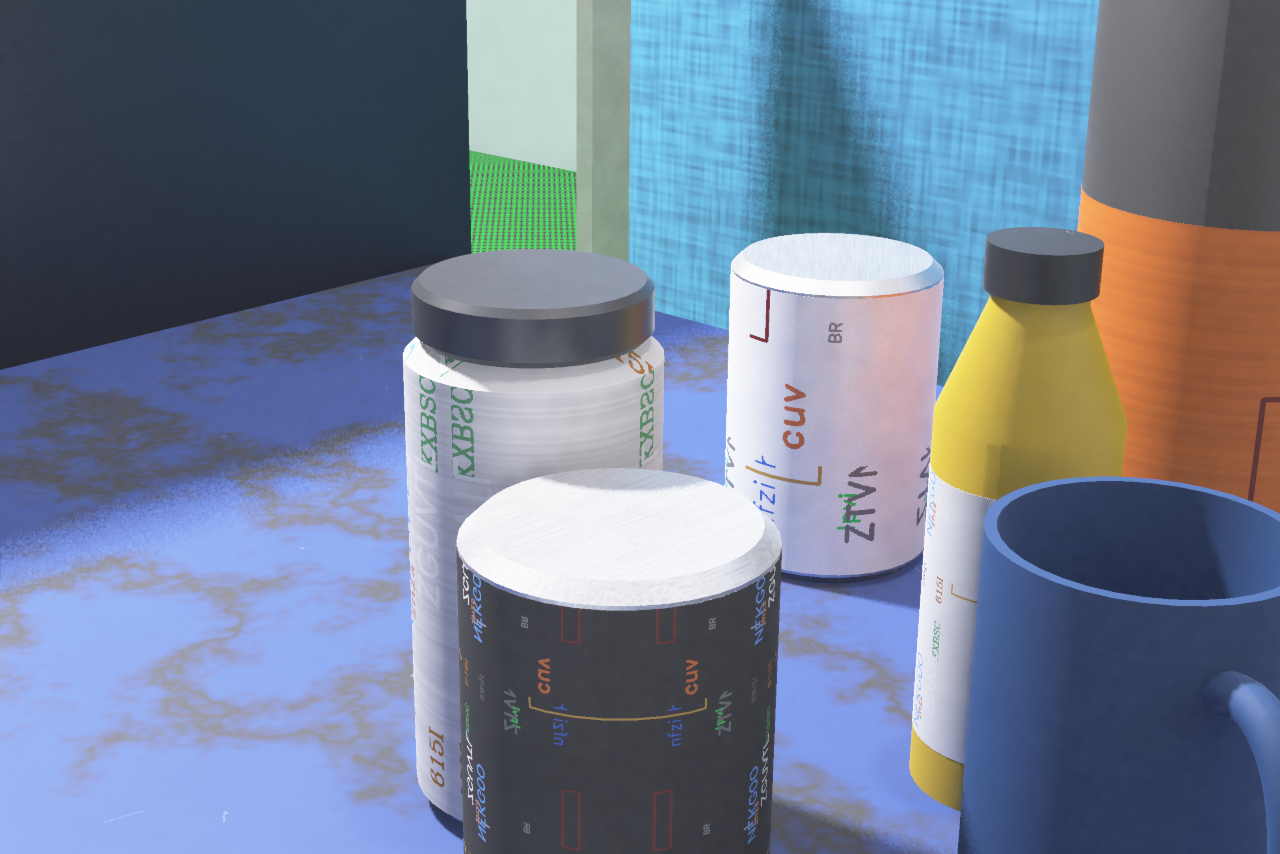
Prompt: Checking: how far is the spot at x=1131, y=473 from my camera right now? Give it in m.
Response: About 0.539 metres

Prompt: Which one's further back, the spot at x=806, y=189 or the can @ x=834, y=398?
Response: The spot at x=806, y=189

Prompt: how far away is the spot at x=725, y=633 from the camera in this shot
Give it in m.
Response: About 0.402 metres

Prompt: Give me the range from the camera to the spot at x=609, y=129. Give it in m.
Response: About 2.925 metres

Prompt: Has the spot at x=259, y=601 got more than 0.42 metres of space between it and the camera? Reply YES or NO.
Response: YES

